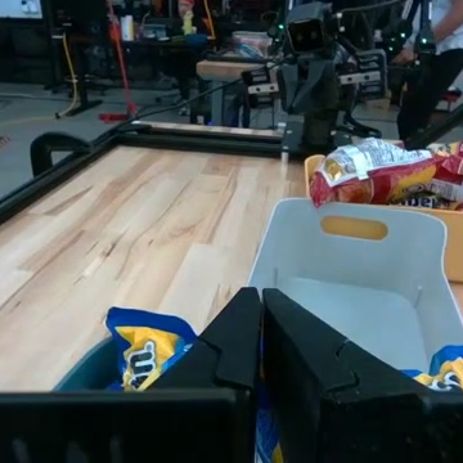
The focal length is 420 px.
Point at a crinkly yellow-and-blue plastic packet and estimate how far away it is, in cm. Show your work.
Pixel: (153, 336)
Edge pixels: (121, 350), (192, 332)
Span in pixels = √((192 − 121)² + (350 − 332)²) = 73 px
Actual span ≈ 3.4 cm
Distance = focal length × actual span / span in pixels = 420 × 3.4 / 73 = 19.6 cm
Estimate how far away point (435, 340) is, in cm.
30.9
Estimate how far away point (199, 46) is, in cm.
419.4
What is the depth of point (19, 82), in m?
5.43
